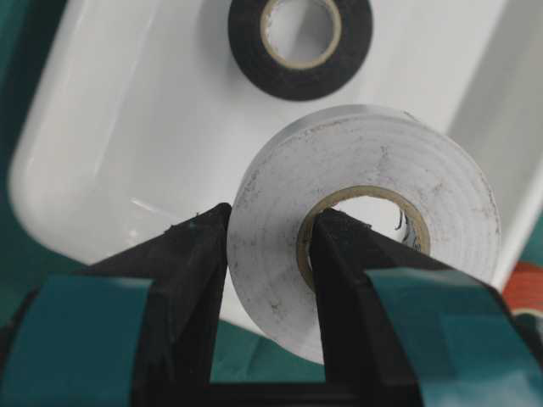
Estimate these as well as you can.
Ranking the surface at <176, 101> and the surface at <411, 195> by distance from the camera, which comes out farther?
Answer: the surface at <176, 101>
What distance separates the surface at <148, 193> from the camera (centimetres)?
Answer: about 28.3cm
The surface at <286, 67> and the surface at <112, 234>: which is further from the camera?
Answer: the surface at <286, 67>
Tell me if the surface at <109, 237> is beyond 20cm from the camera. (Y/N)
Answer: N
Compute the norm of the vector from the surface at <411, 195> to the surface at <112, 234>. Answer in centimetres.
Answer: about 7.2cm
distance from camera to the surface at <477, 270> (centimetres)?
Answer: about 10.6cm
